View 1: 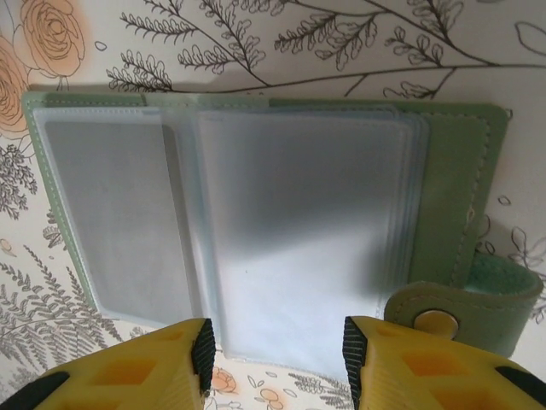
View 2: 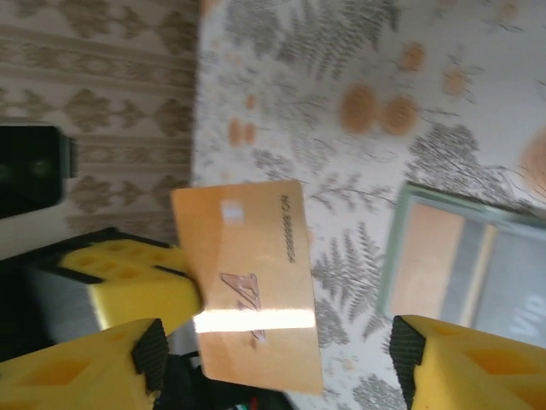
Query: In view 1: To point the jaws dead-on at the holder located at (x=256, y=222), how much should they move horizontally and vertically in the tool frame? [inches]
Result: 0.3 left, 0.9 up
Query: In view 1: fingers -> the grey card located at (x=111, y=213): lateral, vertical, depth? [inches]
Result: 2.5 left, 0.6 up, 1.7 forward
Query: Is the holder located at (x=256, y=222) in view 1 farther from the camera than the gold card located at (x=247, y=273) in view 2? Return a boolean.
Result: false
